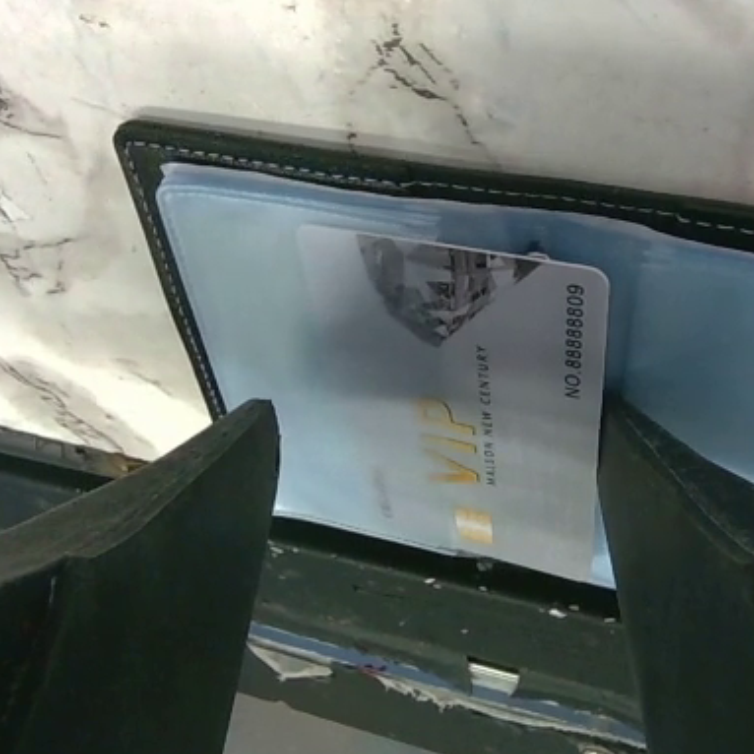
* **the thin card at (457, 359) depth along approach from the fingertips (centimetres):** 0.7
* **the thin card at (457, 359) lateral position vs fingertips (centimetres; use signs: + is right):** +0.5
